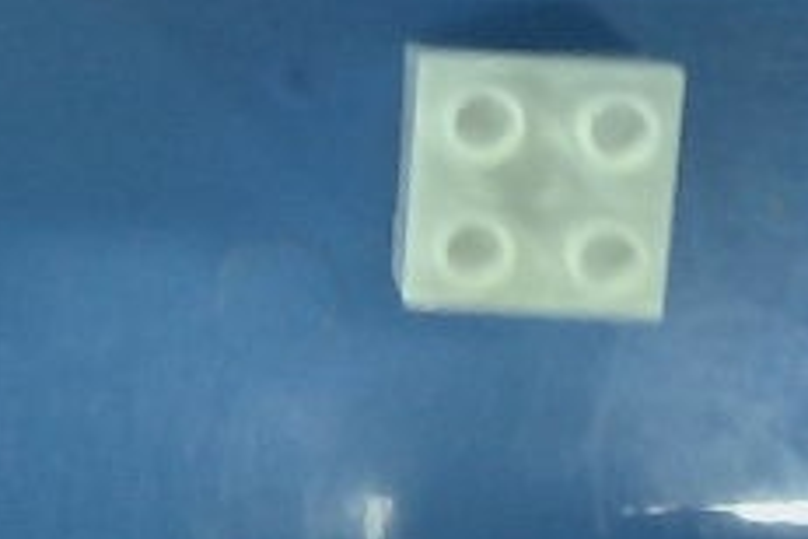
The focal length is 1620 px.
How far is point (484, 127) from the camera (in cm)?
21.1
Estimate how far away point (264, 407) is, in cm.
23.4
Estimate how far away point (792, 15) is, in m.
0.229
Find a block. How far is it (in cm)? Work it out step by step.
Location: (540, 159)
Opposite edges: (399, 177), (671, 193)
Size in pixels = √((671 - 399)² + (193 - 177)²) = 272 px
Actual size ≈ 3.6 cm
Depth = focal length · actual size / size in pixels = 1620 · 3.6 / 272 = 21.4 cm
